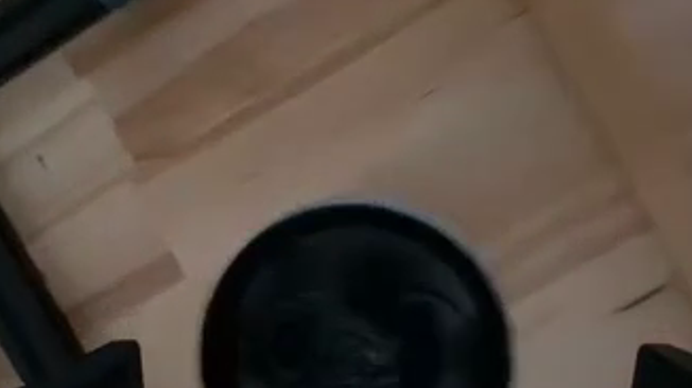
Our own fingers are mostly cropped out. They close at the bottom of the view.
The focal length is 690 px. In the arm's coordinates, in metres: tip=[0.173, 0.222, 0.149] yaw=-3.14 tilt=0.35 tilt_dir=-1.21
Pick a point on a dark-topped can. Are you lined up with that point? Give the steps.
Dark-topped can: pixel (357, 359)
Spot straight below the gripper: (401, 368)
Error right in the picture ≈ -0.008 m
Error up in the picture ≈ 0.002 m
Picture right, in the arm's axes = (cos(yaw), sin(yaw)) = (cos(-3.14), sin(-3.14)) = (-1.000, -0.002)
Picture up, in the arm's axes = (-sin(yaw), cos(yaw)) = (0.002, -1.000)
Move = error right * picture right + error up * picture up = -0.008 * (-1.000, -0.002) + 0.002 * (0.002, -1.000) = (0.008, -0.002) m
Target = tip + move = (0.173, 0.222) + (0.008, -0.002) = (0.181, 0.220) m
Length of the move = sqrt(0.008^2 + (-0.002)^2) = 0.008 m
Lined up (within 0.02 m)? 0.008 < 0.02, so yes
